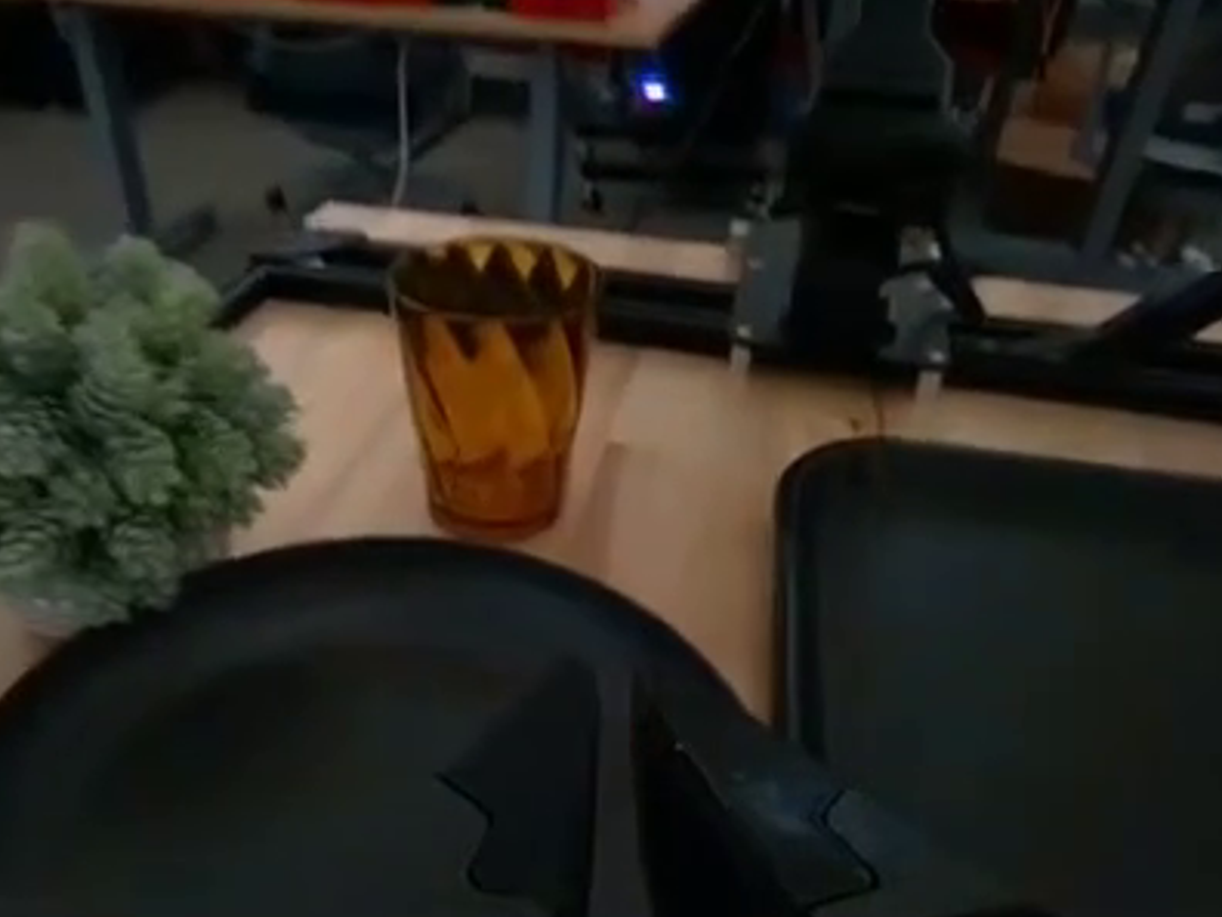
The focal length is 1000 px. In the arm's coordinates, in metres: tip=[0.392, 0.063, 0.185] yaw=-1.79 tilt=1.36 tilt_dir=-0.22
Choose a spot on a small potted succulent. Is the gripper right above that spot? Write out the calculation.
Small potted succulent: pixel (81, 439)
Where the gripper would land: below the image
Gap right in the image ≈ -0.153 m
Gap up in the image ≈ 0.199 m
Image right, in the arm's axes = (cos(yaw), sin(yaw)) = (cos(-1.79), sin(-1.79)) = (-0.217, -0.976)
Image up, in the arm's axes = (-sin(yaw), cos(yaw)) = (0.976, -0.217)
Move = gap right * image right + gap up * image up = -0.153 * (-0.217, -0.976) + 0.199 * (0.976, -0.217) = (0.227, 0.106) m
Goal = tip + move = (0.392, 0.063) + (0.227, 0.106) = (0.619, 0.169) m
Distance to move = sqrt(0.227^2 + 0.106^2) = 0.251 m
Lined up (within 0.02 m)? 0.251 >= 0.02, so no
